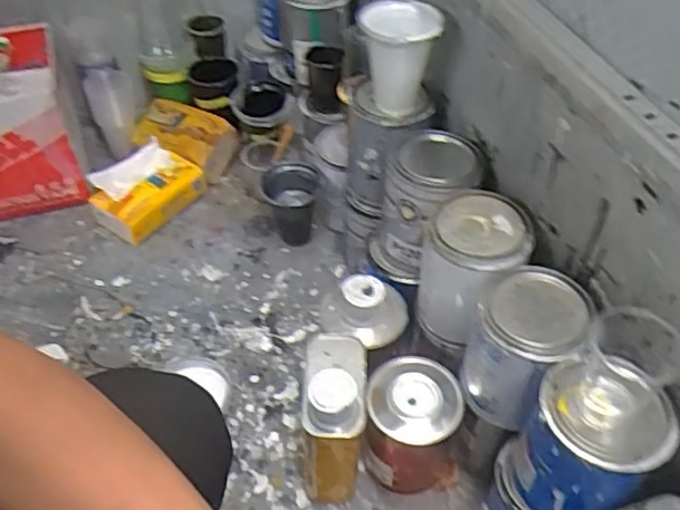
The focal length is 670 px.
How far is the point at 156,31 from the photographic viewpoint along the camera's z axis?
1.197 meters

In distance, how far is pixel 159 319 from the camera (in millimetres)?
966

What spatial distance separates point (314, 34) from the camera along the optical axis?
43.24 inches

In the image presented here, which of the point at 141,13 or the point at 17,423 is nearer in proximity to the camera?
the point at 17,423

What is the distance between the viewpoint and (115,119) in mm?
1162

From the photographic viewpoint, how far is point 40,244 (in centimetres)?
108.5

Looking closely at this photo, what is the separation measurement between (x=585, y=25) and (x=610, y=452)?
352 millimetres

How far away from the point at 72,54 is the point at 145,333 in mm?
527

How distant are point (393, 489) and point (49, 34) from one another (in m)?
0.922

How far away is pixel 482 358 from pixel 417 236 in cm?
19.0

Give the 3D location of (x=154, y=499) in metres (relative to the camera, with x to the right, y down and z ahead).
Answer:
(-0.096, 0.127, 0.340)

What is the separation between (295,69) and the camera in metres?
1.111

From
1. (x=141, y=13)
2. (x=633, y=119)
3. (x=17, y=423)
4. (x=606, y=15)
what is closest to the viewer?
(x=17, y=423)

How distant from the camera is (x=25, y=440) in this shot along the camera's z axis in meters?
0.344

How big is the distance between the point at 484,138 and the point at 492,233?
154 mm

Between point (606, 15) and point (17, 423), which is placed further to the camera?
point (606, 15)

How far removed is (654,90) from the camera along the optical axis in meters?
0.513

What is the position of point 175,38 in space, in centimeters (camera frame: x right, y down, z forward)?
(-28.9, -38.1, 121.5)

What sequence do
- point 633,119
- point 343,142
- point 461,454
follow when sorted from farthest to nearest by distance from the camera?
1. point 343,142
2. point 461,454
3. point 633,119

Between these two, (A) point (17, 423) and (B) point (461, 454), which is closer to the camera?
(A) point (17, 423)

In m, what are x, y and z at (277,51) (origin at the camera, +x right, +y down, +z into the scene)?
(-0.109, -0.355, 1.201)

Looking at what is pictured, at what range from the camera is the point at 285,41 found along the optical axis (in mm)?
1167

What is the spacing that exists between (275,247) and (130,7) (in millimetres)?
501
